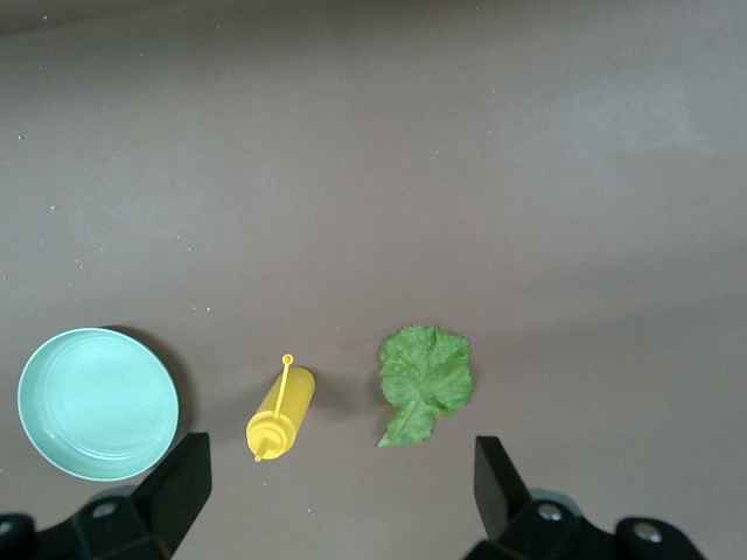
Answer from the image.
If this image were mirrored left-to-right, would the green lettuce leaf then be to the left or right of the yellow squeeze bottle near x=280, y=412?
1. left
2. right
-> 1
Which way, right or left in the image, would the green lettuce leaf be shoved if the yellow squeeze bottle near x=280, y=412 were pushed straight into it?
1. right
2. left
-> 1
